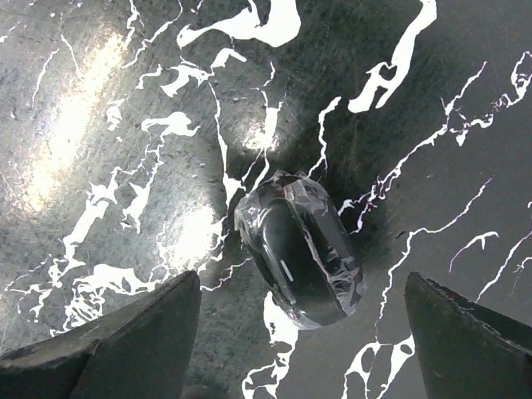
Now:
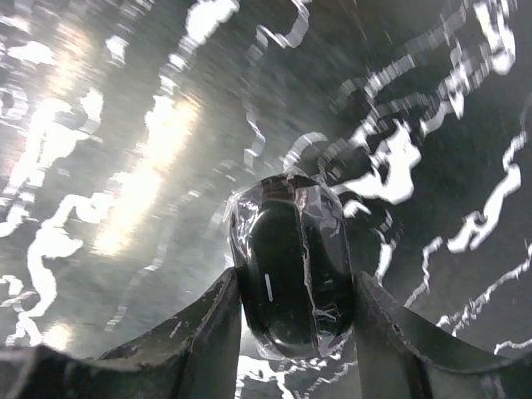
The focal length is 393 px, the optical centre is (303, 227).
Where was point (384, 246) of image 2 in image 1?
[269, 110]
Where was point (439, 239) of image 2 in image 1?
[338, 99]
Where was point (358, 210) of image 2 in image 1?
[230, 58]
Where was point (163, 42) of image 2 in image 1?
out of view
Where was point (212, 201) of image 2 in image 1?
[34, 51]
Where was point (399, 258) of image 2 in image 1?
[287, 124]
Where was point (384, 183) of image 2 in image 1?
[263, 19]
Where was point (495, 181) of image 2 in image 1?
[406, 20]
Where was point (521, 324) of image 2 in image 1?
[437, 205]
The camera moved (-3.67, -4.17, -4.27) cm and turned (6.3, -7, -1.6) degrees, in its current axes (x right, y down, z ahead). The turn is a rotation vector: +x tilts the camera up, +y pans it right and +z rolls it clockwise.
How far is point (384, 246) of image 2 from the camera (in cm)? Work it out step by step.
Match in image 1: (269, 110)
Lens distortion: small
Without the rotation = (269, 110) rotated by (-6.3, 7, 1.6) degrees = (320, 156)
Shift in y = 156 - 246 = -90 px
Pixels from centre = 156 - 227 = -71 px
Depth = (focal length * move down - pixels from centre * move ahead) / shift = (393 * (-4.17) - (-71) * (-4.27)) / (-90) = (-1638.81 - 303.17) / (-90) = -1941.98 / (-90) = 21.6 cm
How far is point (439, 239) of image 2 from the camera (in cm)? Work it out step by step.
Match in image 1: (338, 99)
Lens distortion: small
Without the rotation = (338, 99) rotated by (-6.3, 7, 1.6) degrees = (388, 145)
Shift in y = 145 - 239 = -94 px
Pixels from centre = 145 - 227 = -82 px
Depth = (focal length * move down - pixels from centre * move ahead) / shift = (393 * (-4.17) - (-82) * (-4.27)) / (-94) = (-1638.81 - 350.14) / (-94) = -1988.95 / (-94) = 21.2 cm
